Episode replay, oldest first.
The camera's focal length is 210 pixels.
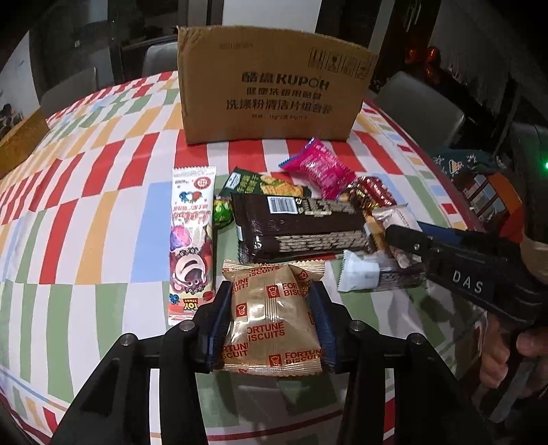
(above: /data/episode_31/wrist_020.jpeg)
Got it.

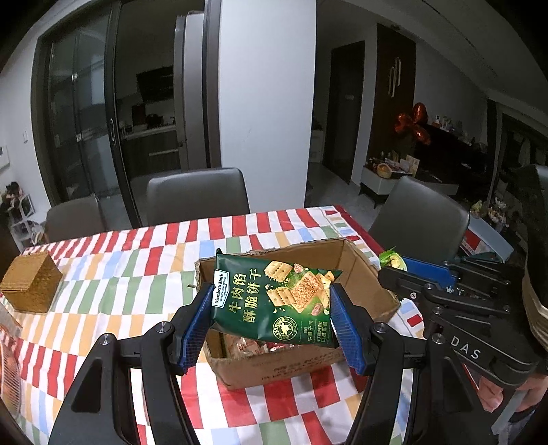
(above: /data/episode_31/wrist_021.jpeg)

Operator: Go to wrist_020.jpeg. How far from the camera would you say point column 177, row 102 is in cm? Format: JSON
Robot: {"value_cm": 32}
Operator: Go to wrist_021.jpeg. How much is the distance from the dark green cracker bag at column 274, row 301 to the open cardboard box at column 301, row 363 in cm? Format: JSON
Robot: {"value_cm": 17}
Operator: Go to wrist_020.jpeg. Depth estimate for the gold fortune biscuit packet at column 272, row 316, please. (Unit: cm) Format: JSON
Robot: {"value_cm": 9}
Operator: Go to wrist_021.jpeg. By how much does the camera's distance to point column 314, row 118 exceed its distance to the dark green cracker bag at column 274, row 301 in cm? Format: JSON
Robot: {"value_cm": 305}
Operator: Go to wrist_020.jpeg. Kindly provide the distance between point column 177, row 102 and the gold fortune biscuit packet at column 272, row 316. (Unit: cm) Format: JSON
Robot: {"value_cm": 41}
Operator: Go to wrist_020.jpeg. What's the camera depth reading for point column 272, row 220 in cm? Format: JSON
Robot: {"value_cm": 17}
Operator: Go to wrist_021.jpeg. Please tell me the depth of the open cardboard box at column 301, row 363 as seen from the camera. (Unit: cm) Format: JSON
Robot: {"value_cm": 22}
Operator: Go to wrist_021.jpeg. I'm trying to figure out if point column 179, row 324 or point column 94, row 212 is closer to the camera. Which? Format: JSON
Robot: {"value": "point column 179, row 324"}
